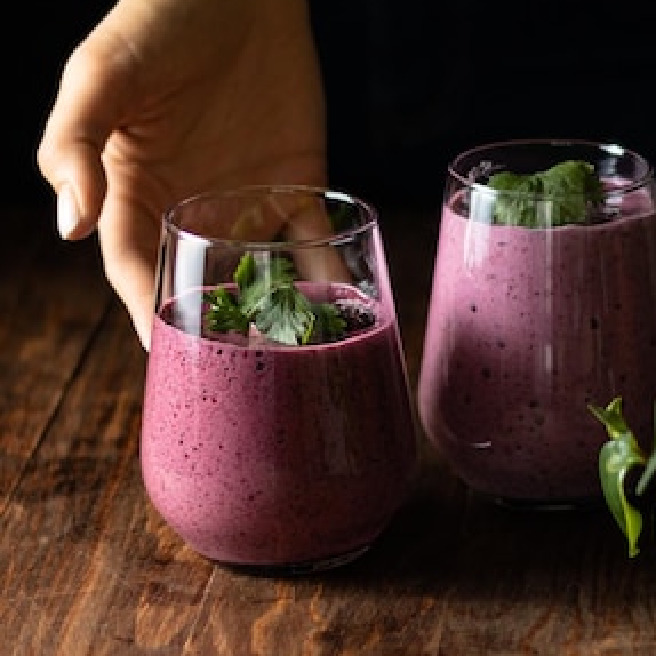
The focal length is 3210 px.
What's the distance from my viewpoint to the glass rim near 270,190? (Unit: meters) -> 1.028 meters.
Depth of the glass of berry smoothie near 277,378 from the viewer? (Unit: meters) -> 0.965 meters.
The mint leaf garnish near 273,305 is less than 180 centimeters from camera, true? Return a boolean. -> True
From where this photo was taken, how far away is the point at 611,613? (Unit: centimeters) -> 96.5 centimeters.
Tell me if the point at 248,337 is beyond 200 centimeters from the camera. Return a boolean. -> False
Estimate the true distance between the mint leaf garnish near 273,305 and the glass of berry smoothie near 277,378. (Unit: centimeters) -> 2.2 centimeters.
